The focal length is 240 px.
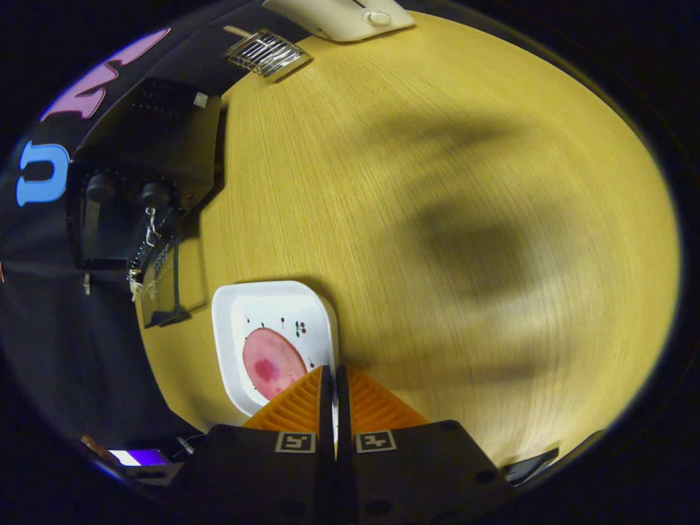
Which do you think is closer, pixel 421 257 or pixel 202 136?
pixel 421 257

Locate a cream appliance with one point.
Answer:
(341, 16)

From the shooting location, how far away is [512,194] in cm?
11.4

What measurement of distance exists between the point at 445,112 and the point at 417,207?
0.087 meters

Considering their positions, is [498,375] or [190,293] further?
[190,293]

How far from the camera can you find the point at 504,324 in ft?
0.387

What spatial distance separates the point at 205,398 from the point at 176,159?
0.424 m

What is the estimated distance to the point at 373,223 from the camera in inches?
6.21

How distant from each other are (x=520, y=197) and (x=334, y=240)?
0.433 ft

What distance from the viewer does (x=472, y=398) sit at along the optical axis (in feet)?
0.399

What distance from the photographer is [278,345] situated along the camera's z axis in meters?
0.185

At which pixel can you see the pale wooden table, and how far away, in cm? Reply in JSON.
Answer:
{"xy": [432, 182], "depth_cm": 13.7}

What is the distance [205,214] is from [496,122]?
1.043 ft

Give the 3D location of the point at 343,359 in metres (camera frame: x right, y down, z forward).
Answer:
(-0.005, 0.084, 0.169)

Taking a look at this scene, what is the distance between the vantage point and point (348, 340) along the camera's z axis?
6.56 inches

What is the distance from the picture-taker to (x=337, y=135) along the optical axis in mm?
166

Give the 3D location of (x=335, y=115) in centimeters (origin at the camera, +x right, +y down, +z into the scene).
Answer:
(-1.0, -14.3, 16.5)

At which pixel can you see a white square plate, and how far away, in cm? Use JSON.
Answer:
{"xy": [228, 321], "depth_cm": 21.8}

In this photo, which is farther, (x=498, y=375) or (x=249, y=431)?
(x=498, y=375)

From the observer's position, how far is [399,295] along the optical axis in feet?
0.494

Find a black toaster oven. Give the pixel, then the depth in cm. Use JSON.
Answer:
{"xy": [144, 182], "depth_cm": 16.0}

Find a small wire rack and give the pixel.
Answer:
(266, 53)
